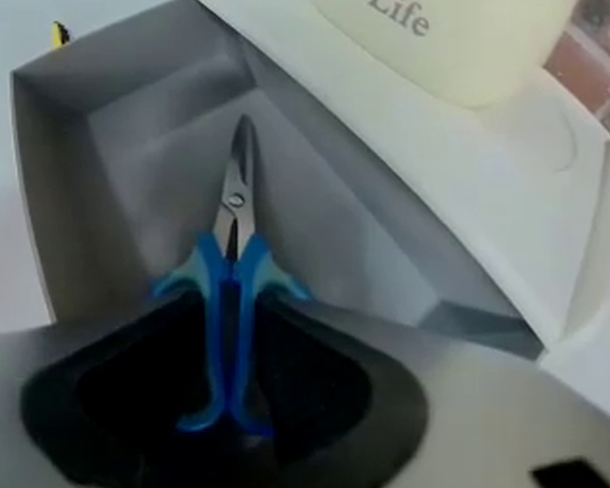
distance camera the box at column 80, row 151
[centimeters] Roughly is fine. 13 cm
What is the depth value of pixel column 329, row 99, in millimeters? 103 mm
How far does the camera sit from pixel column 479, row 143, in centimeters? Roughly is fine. 11 cm
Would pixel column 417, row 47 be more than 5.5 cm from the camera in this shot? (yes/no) yes
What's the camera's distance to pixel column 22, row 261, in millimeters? 115 mm
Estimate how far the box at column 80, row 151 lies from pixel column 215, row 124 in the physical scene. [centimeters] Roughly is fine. 9 cm
